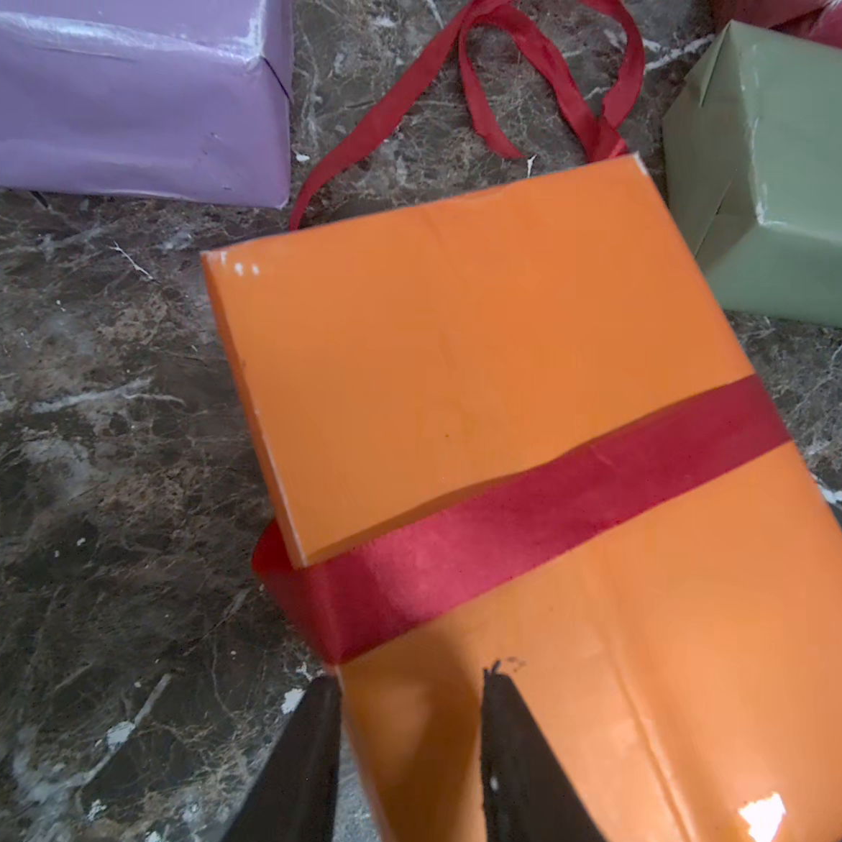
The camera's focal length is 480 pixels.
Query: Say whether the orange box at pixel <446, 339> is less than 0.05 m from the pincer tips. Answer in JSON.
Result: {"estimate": false}
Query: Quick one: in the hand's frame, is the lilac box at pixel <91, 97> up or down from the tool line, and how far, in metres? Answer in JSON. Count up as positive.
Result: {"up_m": 0.112}
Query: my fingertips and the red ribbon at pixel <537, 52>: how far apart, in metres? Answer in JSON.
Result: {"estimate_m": 0.371}
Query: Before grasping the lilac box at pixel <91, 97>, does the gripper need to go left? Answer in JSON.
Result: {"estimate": true}
